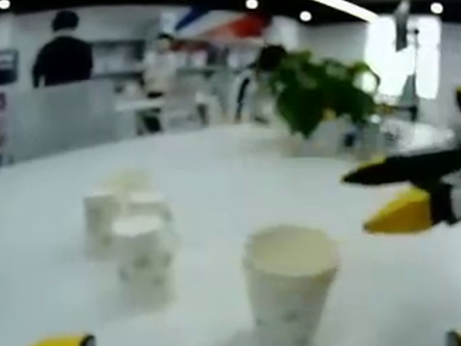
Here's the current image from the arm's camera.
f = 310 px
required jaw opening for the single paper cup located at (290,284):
61 mm
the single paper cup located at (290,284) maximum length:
89 mm
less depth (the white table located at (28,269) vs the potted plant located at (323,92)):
the white table
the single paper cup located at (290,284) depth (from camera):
194 mm
